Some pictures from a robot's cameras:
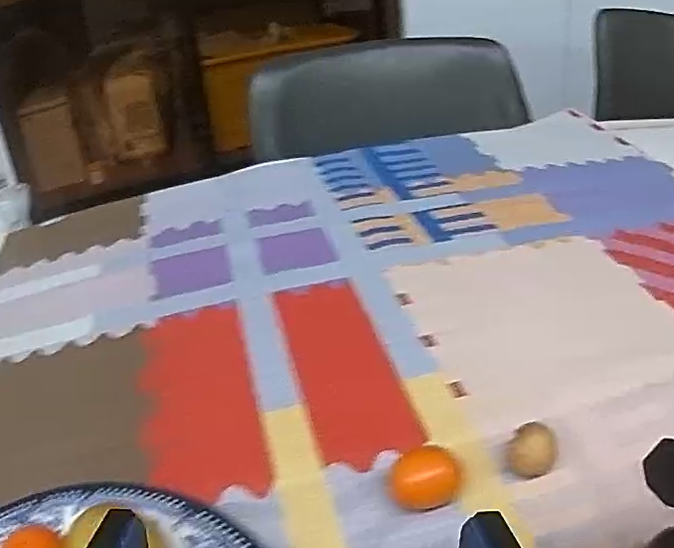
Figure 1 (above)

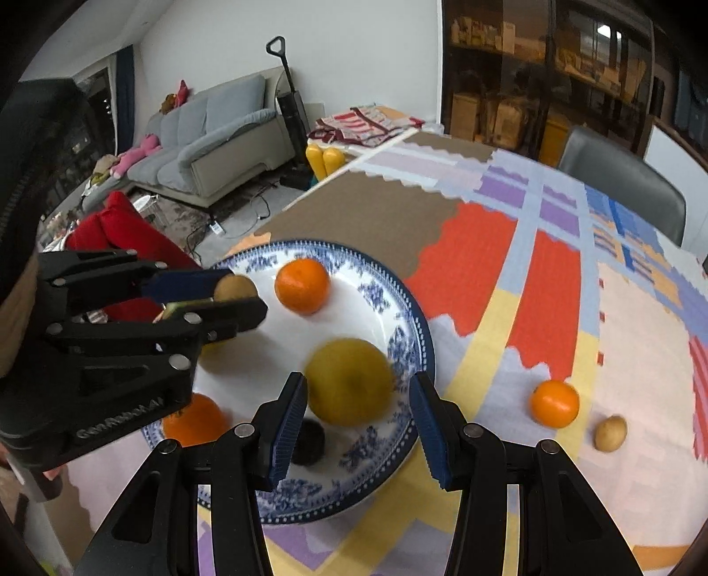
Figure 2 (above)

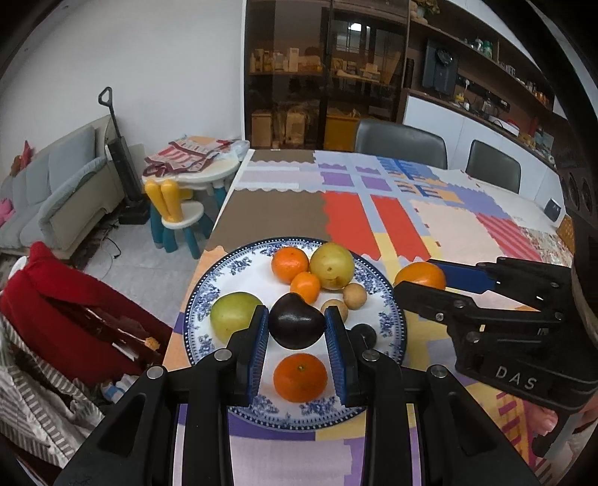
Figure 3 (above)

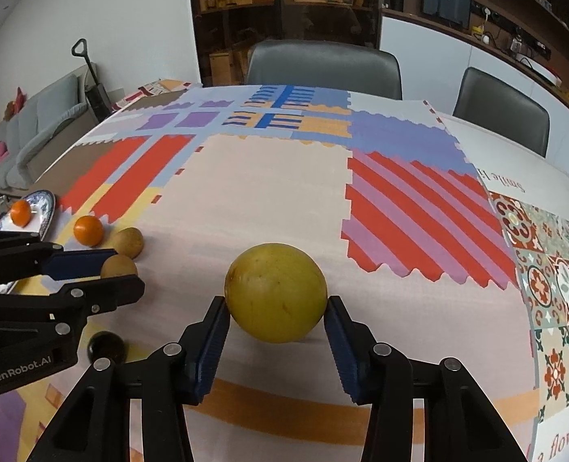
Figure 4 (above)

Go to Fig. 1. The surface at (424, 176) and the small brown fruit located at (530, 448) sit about 38cm from each other.
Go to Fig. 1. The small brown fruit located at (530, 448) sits 28cm from the camera.
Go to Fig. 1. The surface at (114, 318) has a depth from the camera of 44cm.
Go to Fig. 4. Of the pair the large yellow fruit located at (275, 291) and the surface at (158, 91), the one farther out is the surface at (158, 91).
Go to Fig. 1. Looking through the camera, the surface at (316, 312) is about 43cm away.
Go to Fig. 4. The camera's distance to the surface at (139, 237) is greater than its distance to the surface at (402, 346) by 4cm.
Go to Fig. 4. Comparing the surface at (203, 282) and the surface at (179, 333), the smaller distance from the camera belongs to the surface at (179, 333).
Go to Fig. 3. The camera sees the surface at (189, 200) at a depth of 120cm.
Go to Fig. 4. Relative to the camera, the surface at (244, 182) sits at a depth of 25cm.
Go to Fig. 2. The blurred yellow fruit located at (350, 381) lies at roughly 12cm from the camera.
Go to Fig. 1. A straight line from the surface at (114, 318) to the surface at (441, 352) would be 24cm long.
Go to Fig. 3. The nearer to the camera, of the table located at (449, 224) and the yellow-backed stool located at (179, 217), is the table.
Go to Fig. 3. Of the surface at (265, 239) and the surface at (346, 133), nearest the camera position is the surface at (265, 239).
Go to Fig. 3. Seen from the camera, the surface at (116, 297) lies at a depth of 28cm.
